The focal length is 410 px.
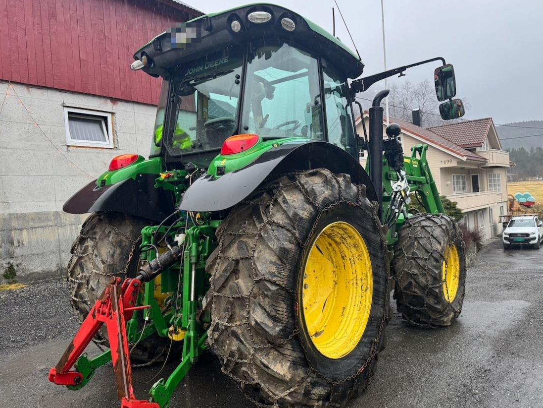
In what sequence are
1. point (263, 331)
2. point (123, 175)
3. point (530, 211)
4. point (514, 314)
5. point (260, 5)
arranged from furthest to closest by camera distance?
point (530, 211) → point (514, 314) → point (123, 175) → point (260, 5) → point (263, 331)

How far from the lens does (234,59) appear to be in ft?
9.83

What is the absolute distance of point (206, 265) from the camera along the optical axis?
2.32 metres

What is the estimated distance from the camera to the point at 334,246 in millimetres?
2914

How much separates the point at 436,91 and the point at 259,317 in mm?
3024

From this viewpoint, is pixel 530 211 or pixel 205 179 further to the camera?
pixel 530 211

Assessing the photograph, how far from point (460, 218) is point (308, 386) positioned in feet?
56.1

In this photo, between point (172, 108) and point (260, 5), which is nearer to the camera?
point (260, 5)

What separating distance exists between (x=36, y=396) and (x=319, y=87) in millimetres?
3158

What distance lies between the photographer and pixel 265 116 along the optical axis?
9.62ft

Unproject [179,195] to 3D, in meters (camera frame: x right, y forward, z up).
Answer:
(-0.73, 3.29, 0.07)

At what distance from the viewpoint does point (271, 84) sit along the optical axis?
9.85 ft

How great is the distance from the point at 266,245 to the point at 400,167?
9.88 feet

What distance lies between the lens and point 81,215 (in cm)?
790

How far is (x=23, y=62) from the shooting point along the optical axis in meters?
7.33

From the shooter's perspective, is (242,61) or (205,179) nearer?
(205,179)

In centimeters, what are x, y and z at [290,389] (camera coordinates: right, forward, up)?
(10, 217, -98)

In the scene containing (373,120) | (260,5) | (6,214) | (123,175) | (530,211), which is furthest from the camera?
(530,211)

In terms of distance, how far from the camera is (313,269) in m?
2.83

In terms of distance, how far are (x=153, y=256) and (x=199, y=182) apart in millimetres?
889

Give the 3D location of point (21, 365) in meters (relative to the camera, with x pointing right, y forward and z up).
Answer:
(-2.28, 3.76, -1.47)

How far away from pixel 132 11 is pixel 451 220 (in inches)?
316

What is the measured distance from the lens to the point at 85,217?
790 cm
